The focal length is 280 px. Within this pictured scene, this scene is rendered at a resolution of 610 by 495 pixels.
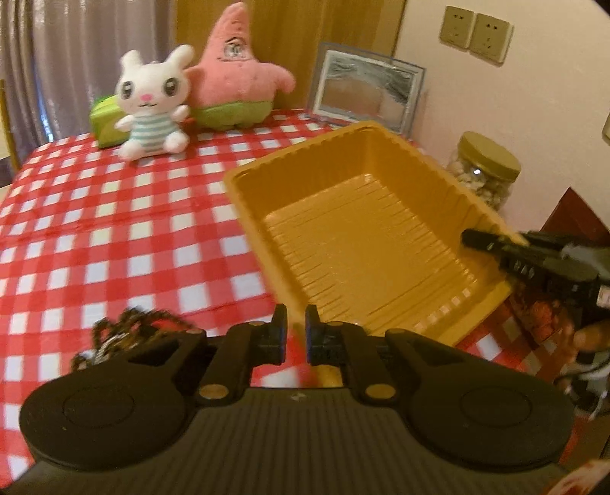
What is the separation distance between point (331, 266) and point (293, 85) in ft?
1.307

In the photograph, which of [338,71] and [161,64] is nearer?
[161,64]

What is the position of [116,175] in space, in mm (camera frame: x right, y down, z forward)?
(-279, -101, 365)

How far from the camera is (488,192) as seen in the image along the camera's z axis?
292mm

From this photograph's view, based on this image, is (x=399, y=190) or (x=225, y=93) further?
(x=225, y=93)

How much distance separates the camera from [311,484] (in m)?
0.034

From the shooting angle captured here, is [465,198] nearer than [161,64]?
Yes

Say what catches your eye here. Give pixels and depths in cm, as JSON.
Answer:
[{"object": "red-and-white checked bench", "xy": [114, 229], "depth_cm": 29.5}]

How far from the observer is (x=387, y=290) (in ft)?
0.860

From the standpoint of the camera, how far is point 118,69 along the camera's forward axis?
0.949 metres

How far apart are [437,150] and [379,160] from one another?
0.278m

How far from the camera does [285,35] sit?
465 millimetres

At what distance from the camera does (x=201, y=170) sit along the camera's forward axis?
15.52 inches

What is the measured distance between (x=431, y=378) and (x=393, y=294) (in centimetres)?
20.6

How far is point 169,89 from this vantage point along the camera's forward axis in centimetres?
34.5

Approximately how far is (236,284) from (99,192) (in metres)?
0.263

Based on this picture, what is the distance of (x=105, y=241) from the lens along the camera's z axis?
28.0 cm

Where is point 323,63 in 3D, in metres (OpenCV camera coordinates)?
(0.050, -0.355, 0.486)
